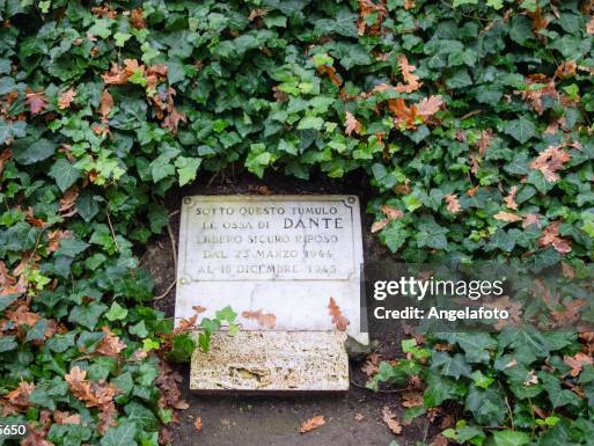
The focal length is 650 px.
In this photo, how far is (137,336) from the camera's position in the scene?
320cm

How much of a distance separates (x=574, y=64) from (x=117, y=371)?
2.82m

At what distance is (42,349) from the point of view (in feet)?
9.74

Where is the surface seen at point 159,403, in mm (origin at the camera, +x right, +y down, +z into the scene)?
(-651, 853, 3048)

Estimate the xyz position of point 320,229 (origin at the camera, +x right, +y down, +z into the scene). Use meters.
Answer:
(0.12, 0.04, 3.48)

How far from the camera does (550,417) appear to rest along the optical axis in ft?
9.06

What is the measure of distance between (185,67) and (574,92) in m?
2.08

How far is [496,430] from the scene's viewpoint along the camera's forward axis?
286cm

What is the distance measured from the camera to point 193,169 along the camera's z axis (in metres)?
3.28

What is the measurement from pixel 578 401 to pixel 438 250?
929mm

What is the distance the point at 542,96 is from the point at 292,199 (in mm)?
1444

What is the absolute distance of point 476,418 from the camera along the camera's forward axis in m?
2.86

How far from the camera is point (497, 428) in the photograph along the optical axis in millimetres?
2852

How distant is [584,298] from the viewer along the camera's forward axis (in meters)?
3.09

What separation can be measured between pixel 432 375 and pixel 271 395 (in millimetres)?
795

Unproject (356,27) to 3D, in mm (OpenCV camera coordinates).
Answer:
(322, -1066, 3518)

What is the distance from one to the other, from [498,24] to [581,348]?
68.8 inches

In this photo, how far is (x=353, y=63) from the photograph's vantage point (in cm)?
343
